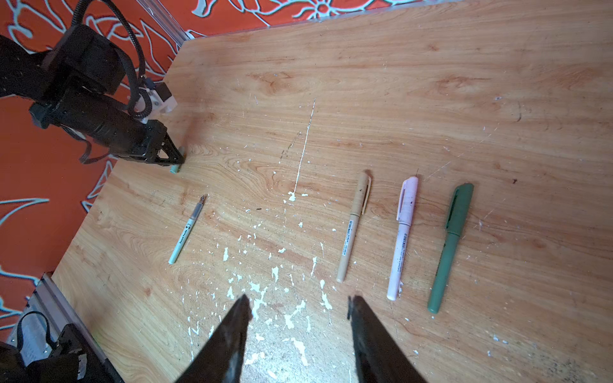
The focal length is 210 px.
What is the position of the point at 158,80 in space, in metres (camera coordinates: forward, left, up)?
(0.691, 0.453, 0.315)

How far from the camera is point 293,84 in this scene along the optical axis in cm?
42.4

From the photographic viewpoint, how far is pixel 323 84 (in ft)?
1.290

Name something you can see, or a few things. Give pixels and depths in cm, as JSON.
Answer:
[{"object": "uncapped pale green pen", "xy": [187, 229], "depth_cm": 39.3}, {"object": "pink pen", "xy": [401, 238], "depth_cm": 24.9}, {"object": "tan pen", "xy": [353, 228], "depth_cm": 27.6}, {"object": "dark green pen", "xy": [451, 248], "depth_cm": 23.1}, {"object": "cap", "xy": [175, 169], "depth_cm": 47.2}]

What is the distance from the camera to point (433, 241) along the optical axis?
0.246 meters

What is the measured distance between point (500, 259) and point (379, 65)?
11.88 inches

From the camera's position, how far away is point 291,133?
1.262ft

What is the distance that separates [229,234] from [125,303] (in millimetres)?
247

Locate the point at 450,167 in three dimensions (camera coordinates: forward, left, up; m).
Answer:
(0.265, -0.187, 0.021)

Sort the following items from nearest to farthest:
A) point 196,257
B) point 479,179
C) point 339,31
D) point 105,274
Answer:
point 479,179
point 196,257
point 339,31
point 105,274

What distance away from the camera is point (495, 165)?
0.813 ft

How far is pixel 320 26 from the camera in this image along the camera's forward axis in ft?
1.480

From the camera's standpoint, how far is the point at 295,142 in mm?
373

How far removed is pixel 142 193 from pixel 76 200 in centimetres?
24.9

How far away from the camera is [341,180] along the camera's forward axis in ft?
1.037

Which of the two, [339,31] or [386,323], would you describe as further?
[339,31]

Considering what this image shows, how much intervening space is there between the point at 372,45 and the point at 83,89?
0.453 m

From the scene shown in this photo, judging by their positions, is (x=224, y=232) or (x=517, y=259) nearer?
(x=517, y=259)
